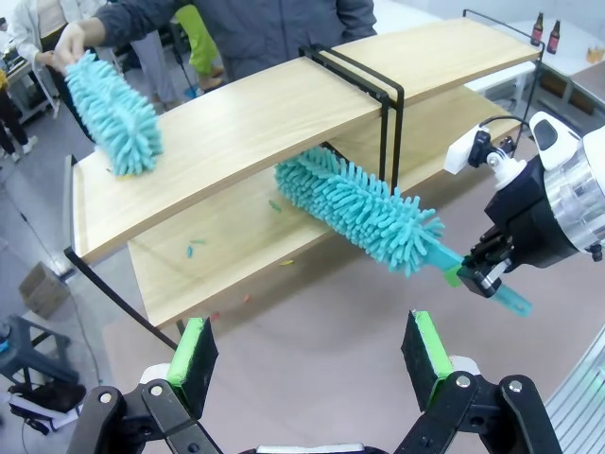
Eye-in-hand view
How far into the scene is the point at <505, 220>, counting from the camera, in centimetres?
27.0 cm
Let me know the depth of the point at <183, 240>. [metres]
0.554 m
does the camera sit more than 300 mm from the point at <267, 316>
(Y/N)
Y
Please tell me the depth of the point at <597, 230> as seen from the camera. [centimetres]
18.7 cm
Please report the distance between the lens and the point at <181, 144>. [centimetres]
40.9 cm
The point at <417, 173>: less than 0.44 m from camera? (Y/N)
N
